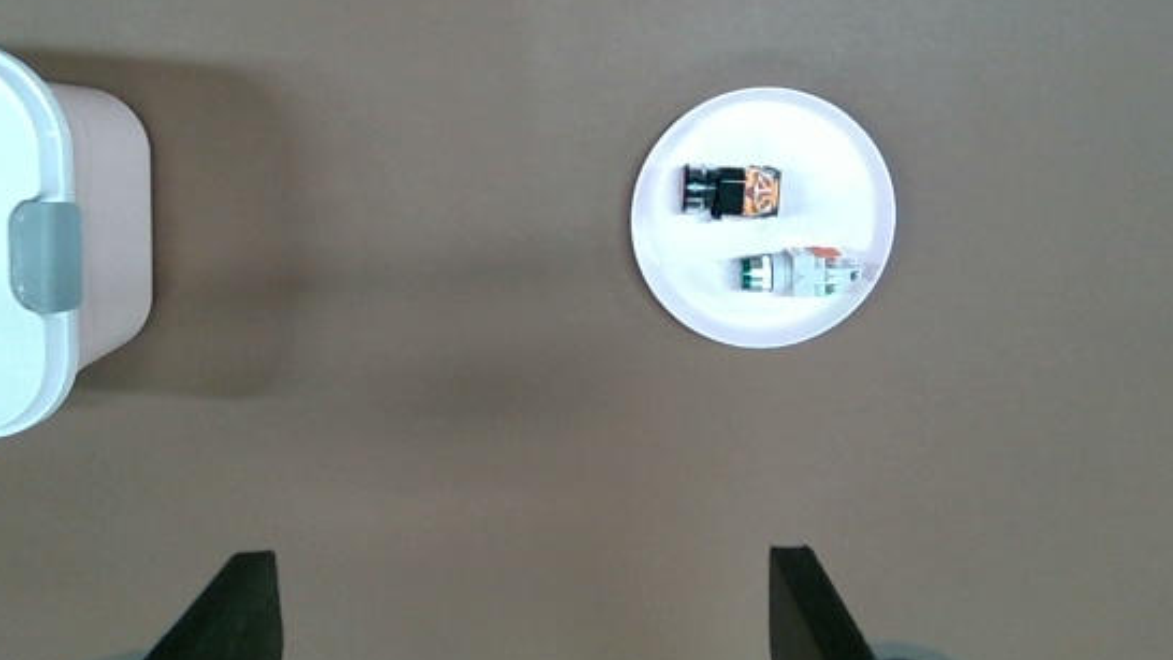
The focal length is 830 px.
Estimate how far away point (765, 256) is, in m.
0.585
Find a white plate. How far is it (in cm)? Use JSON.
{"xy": [838, 188], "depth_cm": 59.1}
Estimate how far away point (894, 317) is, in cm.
60.8
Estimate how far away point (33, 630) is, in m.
0.699
